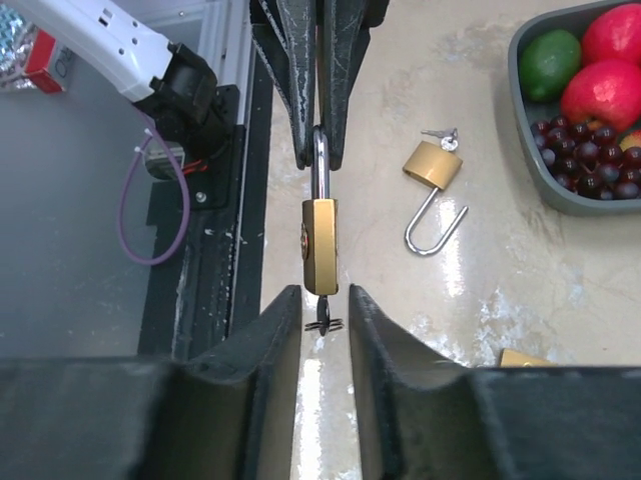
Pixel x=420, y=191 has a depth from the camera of 48 centimeters.
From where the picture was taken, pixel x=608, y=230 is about 42 centimeters away.
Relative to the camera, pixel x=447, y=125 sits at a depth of 50 centimeters.
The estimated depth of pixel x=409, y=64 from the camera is 54 centimeters.
